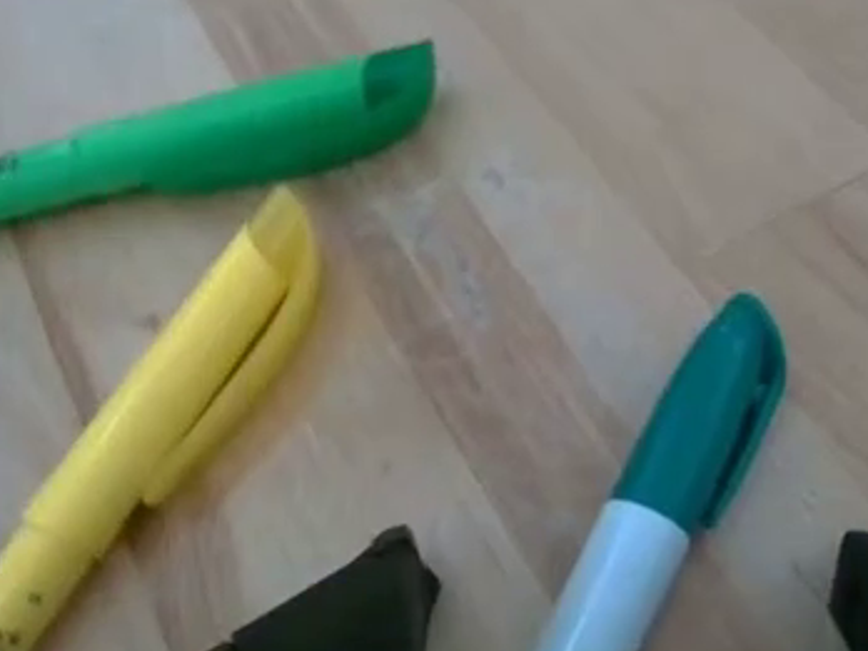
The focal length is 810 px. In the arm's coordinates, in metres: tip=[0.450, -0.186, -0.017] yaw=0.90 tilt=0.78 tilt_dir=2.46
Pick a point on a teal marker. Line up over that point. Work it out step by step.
Teal marker: at (634, 577)
Spot straight below the gripper: (627, 563)
Offset right in the image ≈ 0.000 m
Offset up in the image ≈ -0.004 m
Image right, in the arm's axes = (cos(yaw), sin(yaw)) = (cos(0.90), sin(0.90)) = (0.622, 0.783)
Image up, in the arm's axes = (-sin(yaw), cos(yaw)) = (-0.783, 0.622)
Move = offset right * image right + offset up * image up = 0.000 * (0.622, 0.783) + (-0.004) * (-0.783, 0.622) = (0.003, -0.002) m
Goal = tip + move = (0.450, -0.186) + (0.003, -0.002) = (0.453, -0.188) m
Distance to move = sqrt(0.003^2 + (-0.002)^2) = 0.004 m
Already lined up (within 0.02 m)? 0.004 < 0.02, so yes
